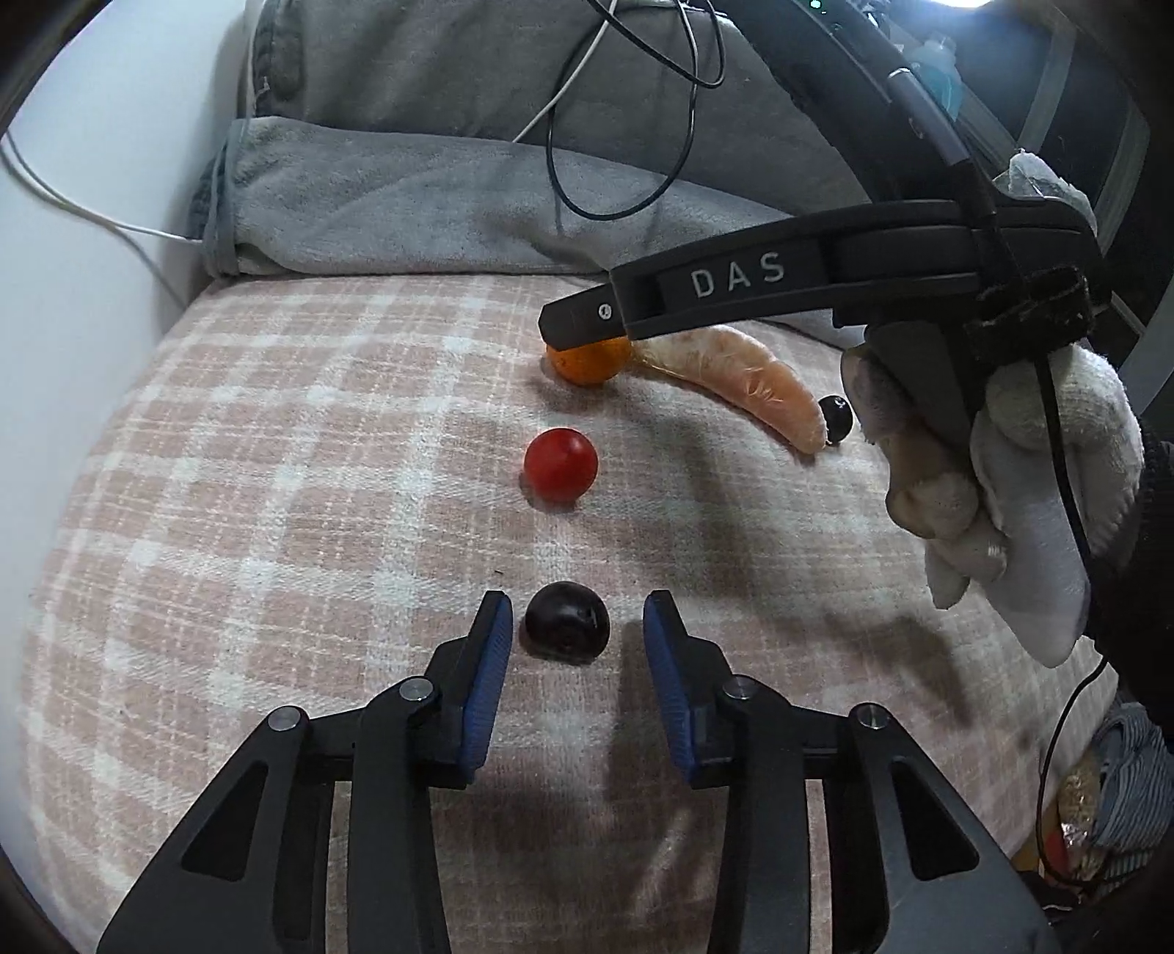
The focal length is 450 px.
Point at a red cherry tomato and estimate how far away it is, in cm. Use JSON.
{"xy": [560, 465], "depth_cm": 14.6}
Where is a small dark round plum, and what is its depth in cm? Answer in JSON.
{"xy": [569, 627], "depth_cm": 11.5}
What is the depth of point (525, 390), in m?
0.19
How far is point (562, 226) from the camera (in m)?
0.23
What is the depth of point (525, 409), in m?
0.18
